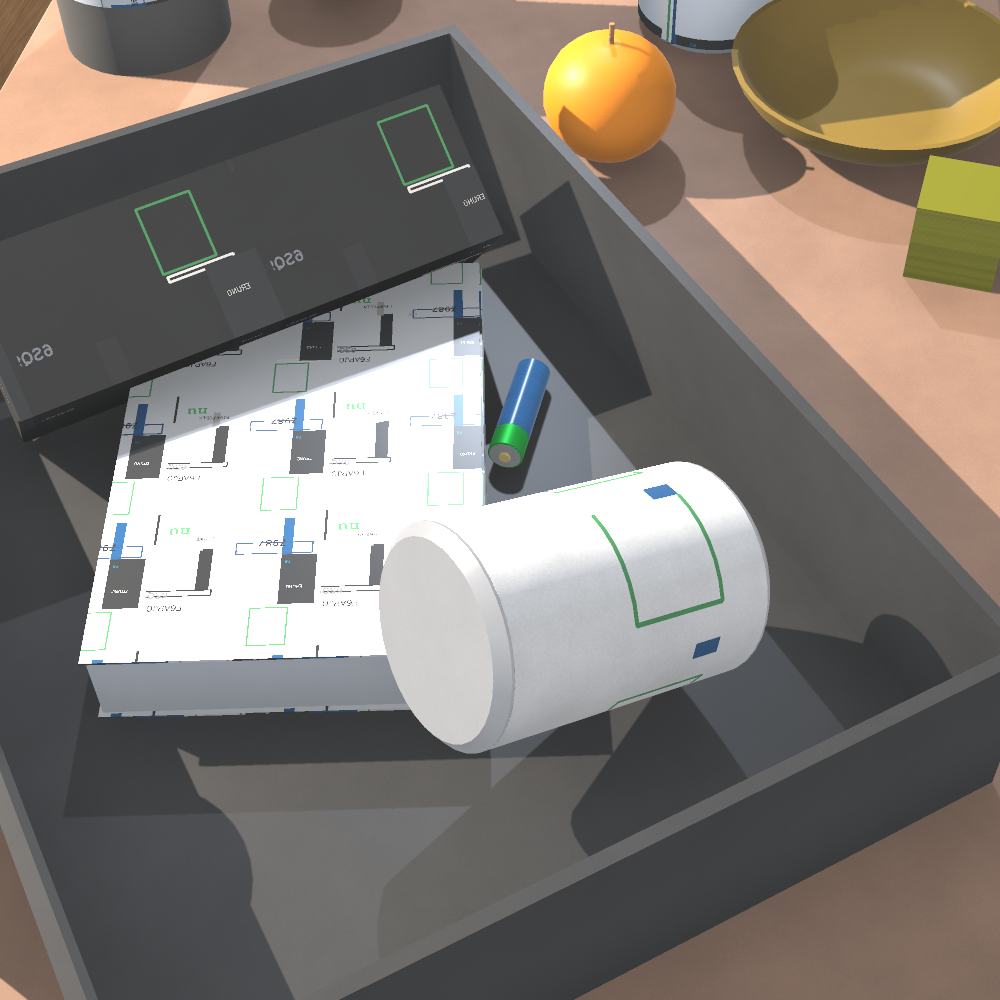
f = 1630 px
Judging by eye, the bowl at [873, 76] is 826 millimetres from the camera.
The picture puts the book at [285, 507] at a depth of 600 millimetres.
Along the camera's viewing axis, the surface at [309, 416] is 630 millimetres out.
In camera coordinates, the battery at [519, 413] has a depth of 656 millimetres.
Measured point to point, the surface at [309, 416] and the book at [285, 507] are 47 millimetres apart.
The nearer to the camera, of the surface at [603, 68] and the can at [571, 602], is the can at [571, 602].
